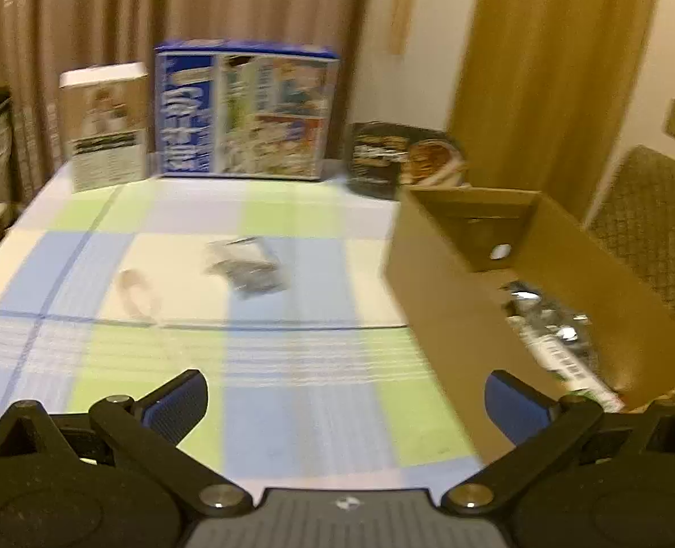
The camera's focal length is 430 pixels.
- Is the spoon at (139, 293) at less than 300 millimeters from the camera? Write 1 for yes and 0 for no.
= 0
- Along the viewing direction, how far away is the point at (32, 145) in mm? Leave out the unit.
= 1284
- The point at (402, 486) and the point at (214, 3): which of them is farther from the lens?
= point at (214, 3)
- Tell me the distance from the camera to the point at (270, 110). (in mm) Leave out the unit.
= 630
